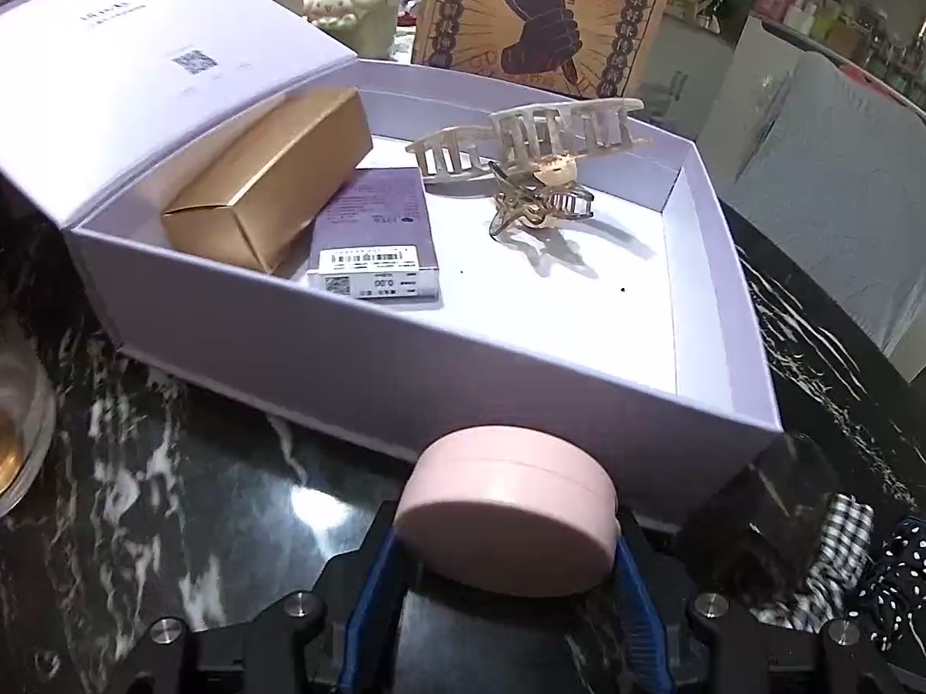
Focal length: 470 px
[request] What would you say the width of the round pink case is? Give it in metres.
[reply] 0.044 m
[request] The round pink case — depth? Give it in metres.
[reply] 0.084 m
